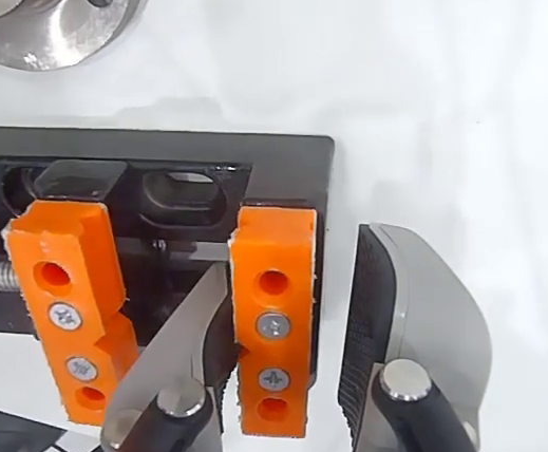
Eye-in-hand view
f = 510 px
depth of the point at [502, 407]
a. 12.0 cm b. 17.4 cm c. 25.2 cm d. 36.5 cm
b. 17.4 cm
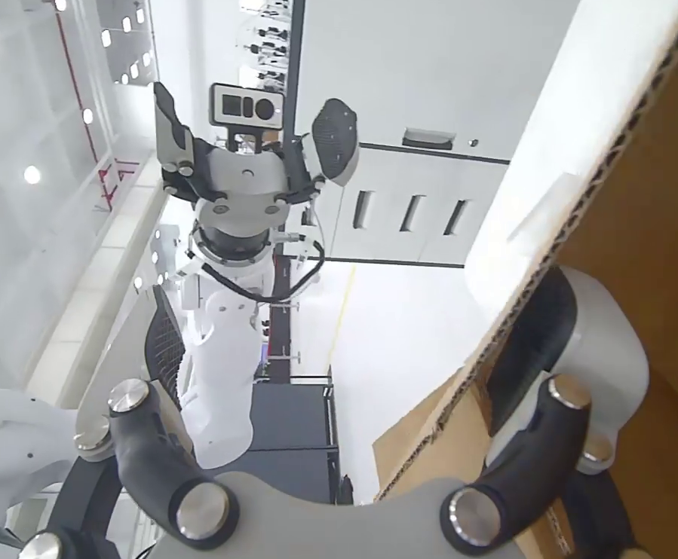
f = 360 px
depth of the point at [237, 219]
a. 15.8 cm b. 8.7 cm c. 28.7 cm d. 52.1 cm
c. 28.7 cm
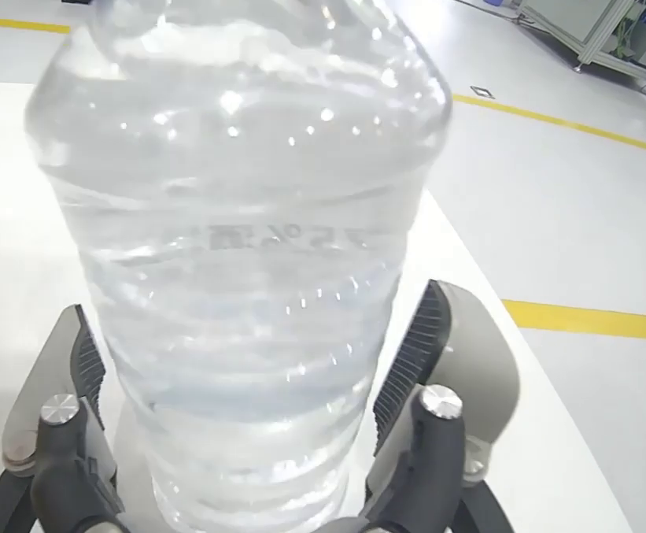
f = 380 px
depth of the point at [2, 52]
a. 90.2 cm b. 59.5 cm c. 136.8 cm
c. 136.8 cm
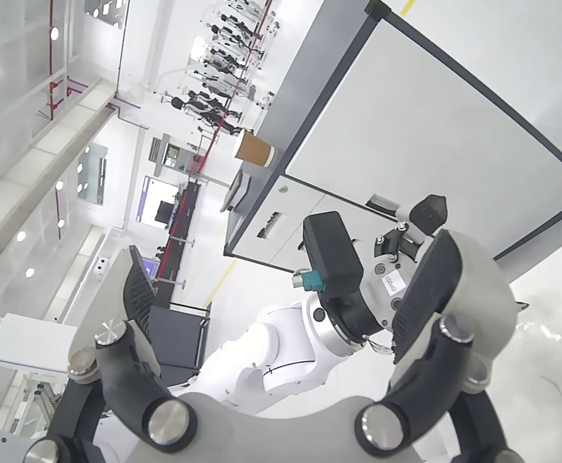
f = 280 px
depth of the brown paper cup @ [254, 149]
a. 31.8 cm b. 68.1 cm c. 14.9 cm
b. 68.1 cm
